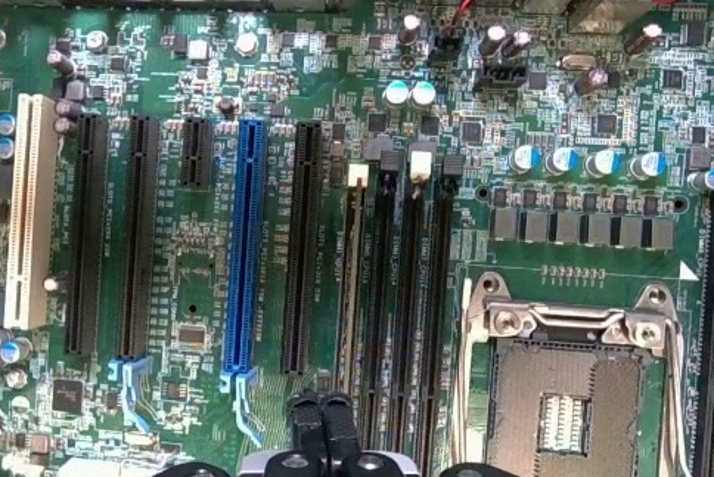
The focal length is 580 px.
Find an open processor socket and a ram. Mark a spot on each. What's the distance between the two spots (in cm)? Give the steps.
Open processor socket: pixel (565, 414), depth ≈ 20.4 cm
Ram: pixel (348, 291), depth ≈ 20.9 cm
Offset across the image ≈ 8.8 cm
Depth offset = 20.9 − 20.4 = 0.5 cm
Distance = √(offset across the image² + depth offset²) = √(8.8² + 0.5²) = 8.8 cm
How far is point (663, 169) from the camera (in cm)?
19.4
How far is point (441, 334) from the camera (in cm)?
20.6
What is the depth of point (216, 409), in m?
0.22
